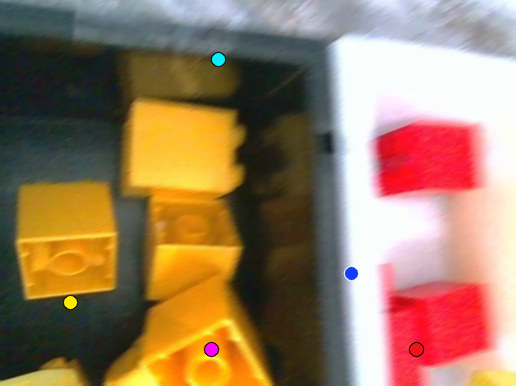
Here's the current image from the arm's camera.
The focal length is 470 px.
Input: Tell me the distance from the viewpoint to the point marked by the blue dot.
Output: 14.7 centimetres
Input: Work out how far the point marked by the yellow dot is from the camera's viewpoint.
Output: 18.5 centimetres
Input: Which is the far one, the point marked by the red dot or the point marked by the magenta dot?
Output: the point marked by the red dot
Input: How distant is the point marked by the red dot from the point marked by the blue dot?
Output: 8.4 centimetres
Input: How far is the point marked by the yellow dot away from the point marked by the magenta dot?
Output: 6.8 centimetres
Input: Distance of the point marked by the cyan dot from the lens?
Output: 14.3 centimetres
